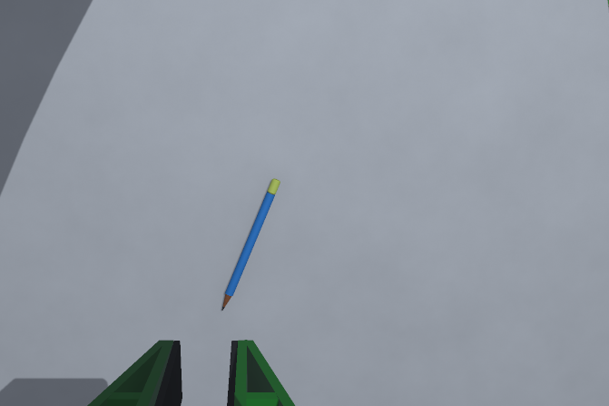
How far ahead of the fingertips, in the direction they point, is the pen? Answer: Looks like 28.1 cm.
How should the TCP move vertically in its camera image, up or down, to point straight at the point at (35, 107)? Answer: Up, in its own frame.
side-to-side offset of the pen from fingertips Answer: Should be 1.2 cm right.
